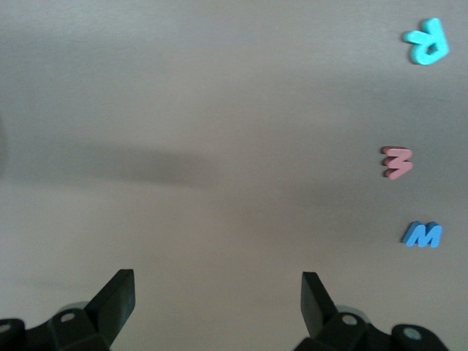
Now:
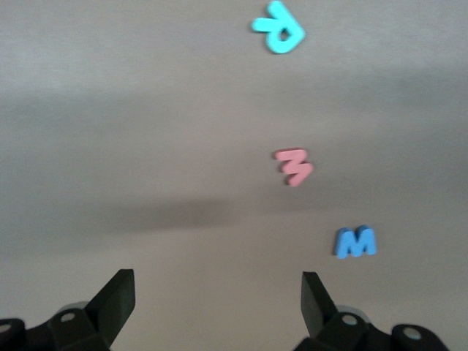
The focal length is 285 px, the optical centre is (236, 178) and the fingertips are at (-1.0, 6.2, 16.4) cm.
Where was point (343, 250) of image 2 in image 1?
[411, 240]
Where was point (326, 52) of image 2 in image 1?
[457, 70]
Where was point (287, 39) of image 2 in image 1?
[431, 53]
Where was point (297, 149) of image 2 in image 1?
[406, 149]
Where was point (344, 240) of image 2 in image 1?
[415, 232]
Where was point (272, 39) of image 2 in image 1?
[419, 50]
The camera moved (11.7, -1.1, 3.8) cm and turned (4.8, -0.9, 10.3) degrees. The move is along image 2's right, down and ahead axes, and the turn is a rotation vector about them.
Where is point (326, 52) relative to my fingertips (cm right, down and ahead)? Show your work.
In image 1: (457, 70)
Lens distortion: small
With the camera's turn undone = (457, 70) rotated by (-4.8, 0.9, -10.3) degrees = (436, 58)
Disparity in x = 436 - 326 = 110 px
Pixels from centre = 436 - 236 = 200 px
Depth = (focal length * move right - pixels from centre * move ahead) / disparity = (285 * 11.7 - 200 * 3.8) / 110 = (3334.5 - 760) / 110 = 2574.5 / 110 = 23.4 cm
Right of the camera ~ 7.5 cm
Down from the camera ~ -10.5 cm
From the fingertips = (right, down, depth) - fingertips = (7.5, -10.5, 23.4) - (-1.0, 6.2, 16.4) = (8.5, -16.7, 7.0) cm
Between the fingers? no
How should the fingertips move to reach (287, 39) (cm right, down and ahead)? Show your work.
In image 1: (431, 53)
Lens distortion: small
With the camera's turn undone = (431, 53) rotated by (-4.8, 0.9, -10.3) degrees = (407, 47)
Disparity in x = 407 - 287 = 120 px
Pixels from centre = 407 - 236 = 171 px
Depth = (focal length * move right - pixels from centre * move ahead) / disparity = (285 * 11.7 - 171 * 3.8) / 120 = (3334.5 - 649.8) / 120 = 2684.7 / 120 = 22.4 cm
Right of the camera = (x - centre x) * depth / focal length = (287 - 236) * 22.4 / 285 = 4.0 cm
Down from the camera = (y - centre y) * depth / focal length = (39 - 178) * 22.4 / 285 = -10.9 cm
From the fingertips = (right, down, depth) - fingertips = (4.0, -10.9, 22.4) - (-1.0, 6.2, 16.4) = (5.0, -17.1, 6.0) cm
Between the fingers? no
